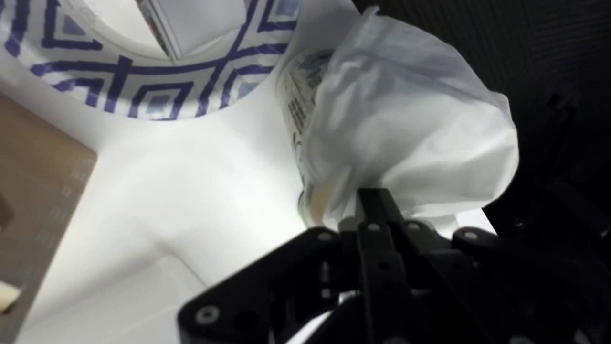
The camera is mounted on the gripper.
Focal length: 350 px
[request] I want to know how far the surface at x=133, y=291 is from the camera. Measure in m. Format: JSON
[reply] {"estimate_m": 0.258}
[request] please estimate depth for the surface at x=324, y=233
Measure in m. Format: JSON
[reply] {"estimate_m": 0.121}
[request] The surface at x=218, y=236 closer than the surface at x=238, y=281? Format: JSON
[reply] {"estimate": false}
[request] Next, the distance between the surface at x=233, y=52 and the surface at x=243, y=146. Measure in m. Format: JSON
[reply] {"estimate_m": 0.070}
